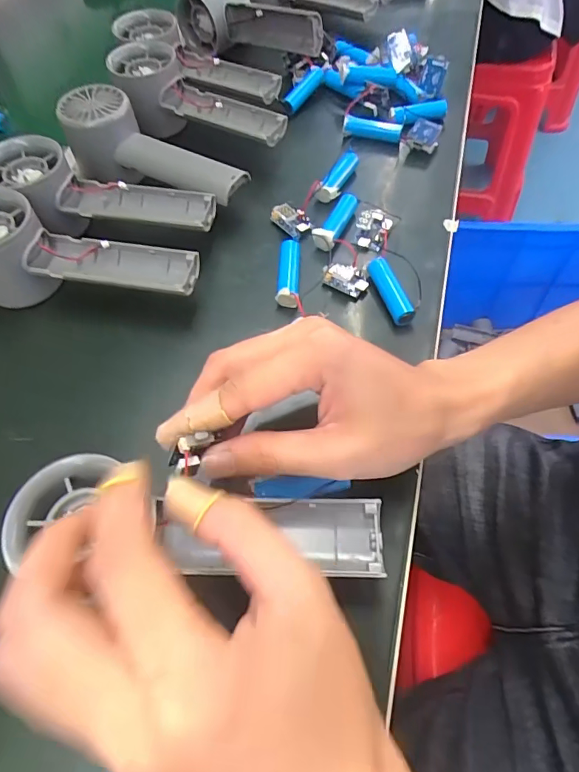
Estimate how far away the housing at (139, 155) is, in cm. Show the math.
Endpoints: (60, 99), (225, 206)
Physical size ≈ 15.1 cm
Apparent size = √((225 - 60)² + (206 - 99)²) = 197 px
Focal length ≈ 460 px
Distance from the camera = focal length × physical size / apparent size = 460 × 15.1 / 197 = 35.3 cm
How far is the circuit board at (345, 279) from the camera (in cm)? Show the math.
Endpoints: (324, 268), (367, 289)
Physical size ≈ 3.3 cm
Apparent size = √((367 - 324)² + (289 - 268)²) = 48 px
Distance from the camera = focal length × physical size / apparent size = 460 × 3.3 / 48 = 31.6 cm
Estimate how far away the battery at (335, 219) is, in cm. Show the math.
Endpoints: (353, 194), (317, 247)
Physical size ≈ 4.8 cm
Apparent size = √((353 - 317)² + (247 - 194)²) = 64 px
Distance from the camera = focal length × physical size / apparent size = 460 × 4.8 / 64 = 34.5 cm
